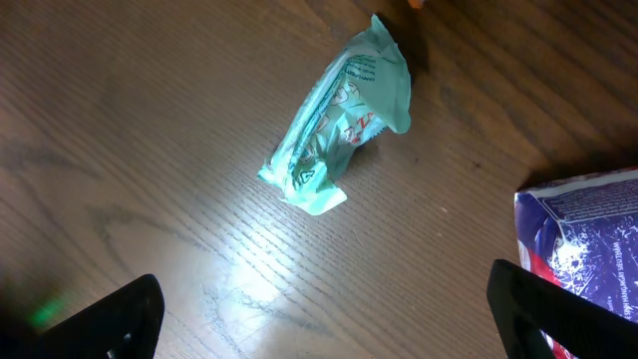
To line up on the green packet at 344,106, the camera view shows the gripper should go up.
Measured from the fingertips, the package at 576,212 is 5.8 inches away.
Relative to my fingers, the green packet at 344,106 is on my right.
